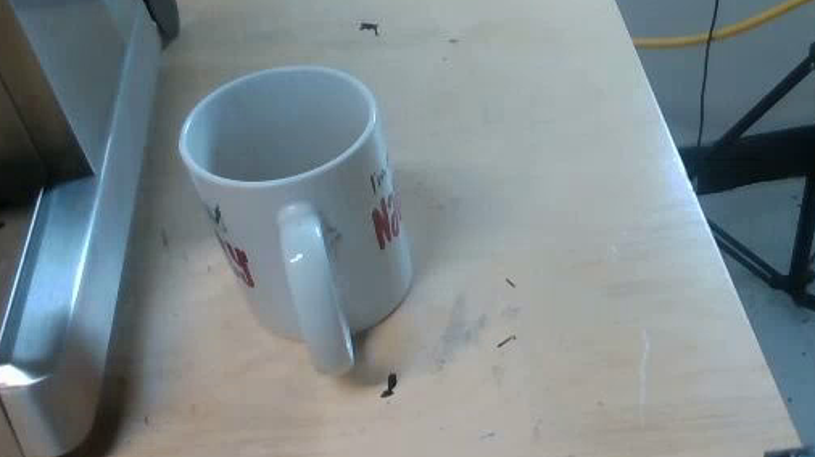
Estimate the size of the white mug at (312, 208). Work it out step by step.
Actual span ≈ 12.2 cm
Opposite edges: (254, 73), (365, 329)
Span in pixels = √((365 - 254)² + (329 - 73)²) = 279 px
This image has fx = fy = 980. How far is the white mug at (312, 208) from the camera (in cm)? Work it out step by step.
Depth = focal length · actual span / span in pixels = 980 · 12.2 / 279 = 42.9 cm
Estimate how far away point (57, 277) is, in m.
0.415
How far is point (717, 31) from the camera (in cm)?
136.9
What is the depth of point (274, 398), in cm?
43.2
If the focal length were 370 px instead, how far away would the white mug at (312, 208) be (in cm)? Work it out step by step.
Depth = focal length · actual span / span in pixels = 370 · 12.2 / 279 = 16.2 cm
